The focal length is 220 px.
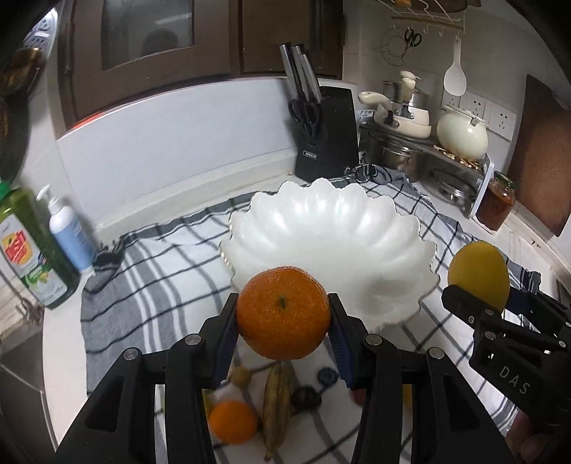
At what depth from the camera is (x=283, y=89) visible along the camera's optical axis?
41.7 centimetres

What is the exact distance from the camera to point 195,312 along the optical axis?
10.26 inches

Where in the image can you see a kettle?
(462, 134)

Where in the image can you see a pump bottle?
(70,232)

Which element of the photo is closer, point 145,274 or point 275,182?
point 145,274

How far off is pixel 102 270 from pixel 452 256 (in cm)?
63.8

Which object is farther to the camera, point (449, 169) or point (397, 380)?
point (449, 169)

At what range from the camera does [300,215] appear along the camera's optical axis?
1.209 feet

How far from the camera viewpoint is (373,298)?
0.857ft

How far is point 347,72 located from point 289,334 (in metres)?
0.760

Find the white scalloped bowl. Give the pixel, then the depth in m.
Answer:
(332, 228), 0.367 m

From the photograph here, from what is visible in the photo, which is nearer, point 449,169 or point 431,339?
point 431,339

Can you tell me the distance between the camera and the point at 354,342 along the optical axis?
0.072 metres

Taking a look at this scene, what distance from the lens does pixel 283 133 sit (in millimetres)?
496

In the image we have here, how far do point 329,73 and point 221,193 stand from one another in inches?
19.77

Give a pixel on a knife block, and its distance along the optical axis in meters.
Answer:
(327, 132), 0.414 meters

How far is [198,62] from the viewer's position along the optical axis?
0.296 m

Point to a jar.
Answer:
(496, 205)

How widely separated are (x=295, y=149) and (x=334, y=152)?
0.121 m

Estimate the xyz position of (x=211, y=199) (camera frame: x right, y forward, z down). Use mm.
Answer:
(-152, 447, -91)

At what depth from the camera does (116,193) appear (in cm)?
33.2

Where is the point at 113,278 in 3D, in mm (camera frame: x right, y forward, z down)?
(-292, 292, 62)

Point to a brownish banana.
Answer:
[278,396]
